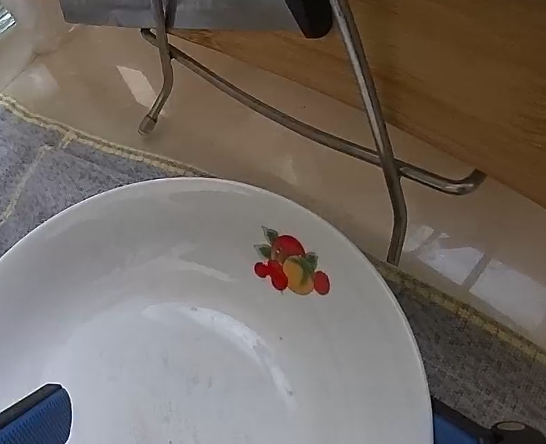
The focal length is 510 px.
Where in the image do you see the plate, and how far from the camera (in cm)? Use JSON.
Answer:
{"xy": [186, 353], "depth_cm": 17.4}

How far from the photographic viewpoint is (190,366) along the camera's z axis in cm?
17.1

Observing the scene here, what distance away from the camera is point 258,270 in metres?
0.177

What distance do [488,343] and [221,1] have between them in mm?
147

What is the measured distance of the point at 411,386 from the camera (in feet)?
0.416

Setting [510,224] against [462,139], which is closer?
[462,139]

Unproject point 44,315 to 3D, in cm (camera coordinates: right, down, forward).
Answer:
(-9.0, 3.6, 18.6)

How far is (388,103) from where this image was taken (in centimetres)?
14.8

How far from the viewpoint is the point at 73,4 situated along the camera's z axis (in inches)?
9.51

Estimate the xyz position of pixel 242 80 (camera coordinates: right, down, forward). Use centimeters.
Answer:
(-1.4, -7.2, 25.3)

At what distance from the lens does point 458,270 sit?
0.176 meters

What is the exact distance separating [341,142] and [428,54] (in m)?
0.053

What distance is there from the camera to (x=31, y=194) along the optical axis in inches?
9.51

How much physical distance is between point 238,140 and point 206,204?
59mm

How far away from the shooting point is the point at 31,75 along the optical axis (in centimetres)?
31.5

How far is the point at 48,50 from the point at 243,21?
8.88 inches

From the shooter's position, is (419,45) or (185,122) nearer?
(419,45)
